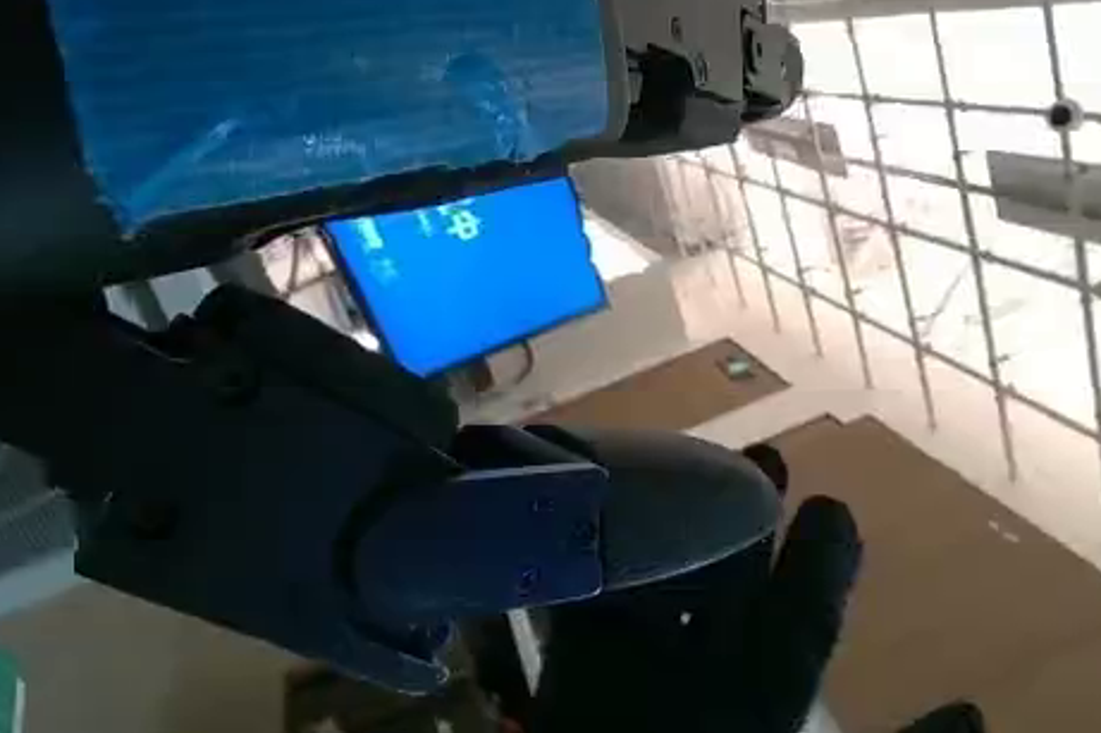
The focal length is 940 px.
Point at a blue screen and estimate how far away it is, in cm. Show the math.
Location: (464, 270)
Opposite edges: (358, 305), (586, 236)
Apparent span = sqrt((586 - 358)^2 + (305 - 236)^2) = 238 px
True span: about 34.1 cm
Distance from the camera = focal length * true span / apparent span = 940 * 34.1 / 238 = 134.7 cm
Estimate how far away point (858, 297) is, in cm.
439.6
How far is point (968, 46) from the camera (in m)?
3.221
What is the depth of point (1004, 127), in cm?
322.7
